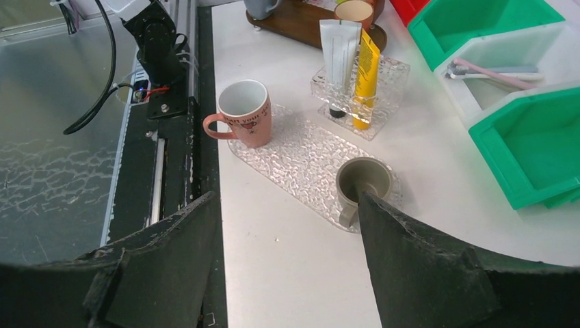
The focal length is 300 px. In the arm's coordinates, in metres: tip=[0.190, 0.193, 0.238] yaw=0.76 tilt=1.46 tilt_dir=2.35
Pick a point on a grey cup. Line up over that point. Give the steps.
Grey cup: pixel (363, 175)
Spot straight below the gripper: (317, 284)
Error right in the picture ≈ 0.067 m
Error up in the picture ≈ 0.124 m
Picture right, in the arm's axes = (cos(yaw), sin(yaw)) = (cos(0.76), sin(0.76)) = (0.725, 0.689)
Picture up, in the arm's axes = (-sin(yaw), cos(yaw)) = (-0.689, 0.725)
Move = error right · picture right + error up · picture up = 0.067 · (0.725, 0.689) + 0.124 · (-0.689, 0.725) = (-0.037, 0.136) m
New position = tip + move = (0.190, 0.193) + (-0.037, 0.136) = (0.153, 0.329) m
Distance to move = √((-0.037)² + 0.136²) = 0.141 m
Already lined up (within 0.02 m)? 0.141 ≥ 0.02, so no
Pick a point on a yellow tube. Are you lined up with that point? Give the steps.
Yellow tube: pixel (369, 56)
Spot straight below the gripper: (317, 284)
Error right in the picture ≈ 0.080 m
Error up in the picture ≈ 0.225 m
Picture right, in the arm's axes = (cos(yaw), sin(yaw)) = (cos(0.76), sin(0.76)) = (0.725, 0.689)
Picture up, in the arm's axes = (-sin(yaw), cos(yaw)) = (-0.689, 0.725)
Move = error right · picture right + error up · picture up = 0.080 · (0.725, 0.689) + 0.225 · (-0.689, 0.725) = (-0.097, 0.218) m
New position = tip + move = (0.190, 0.193) + (-0.097, 0.218) = (0.093, 0.411) m
Distance to move = √((-0.097)² + 0.218²) = 0.239 m
Lined up (within 0.02 m)? 0.239 ≥ 0.02, so no
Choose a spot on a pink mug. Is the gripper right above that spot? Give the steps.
Pink mug: pixel (234, 106)
Spot straight below the gripper: (317, 284)
Error right in the picture ≈ -0.101 m
Error up in the picture ≈ 0.226 m
Picture right, in the arm's axes = (cos(yaw), sin(yaw)) = (cos(0.76), sin(0.76)) = (0.725, 0.689)
Picture up, in the arm's axes = (-sin(yaw), cos(yaw)) = (-0.689, 0.725)
Move = error right · picture right + error up · picture up = -0.101 · (0.725, 0.689) + 0.226 · (-0.689, 0.725) = (-0.229, 0.094) m
New position = tip + move = (0.190, 0.193) + (-0.229, 0.094) = (-0.039, 0.287) m
Distance to move = √((-0.229)² + 0.094²) = 0.248 m
Lined up (within 0.02 m)? 0.248 ≥ 0.02, so no
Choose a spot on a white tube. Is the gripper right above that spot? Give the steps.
White tube: pixel (339, 31)
Spot straight below the gripper: (317, 284)
Error right in the picture ≈ 0.047 m
Error up in the picture ≈ 0.256 m
Picture right, in the arm's axes = (cos(yaw), sin(yaw)) = (cos(0.76), sin(0.76)) = (0.725, 0.689)
Picture up, in the arm's axes = (-sin(yaw), cos(yaw)) = (-0.689, 0.725)
Move = error right · picture right + error up · picture up = 0.047 · (0.725, 0.689) + 0.256 · (-0.689, 0.725) = (-0.142, 0.218) m
New position = tip + move = (0.190, 0.193) + (-0.142, 0.218) = (0.048, 0.411) m
Distance to move = √((-0.142)² + 0.218²) = 0.260 m
Lined up (within 0.02 m)? 0.260 ≥ 0.02, so no
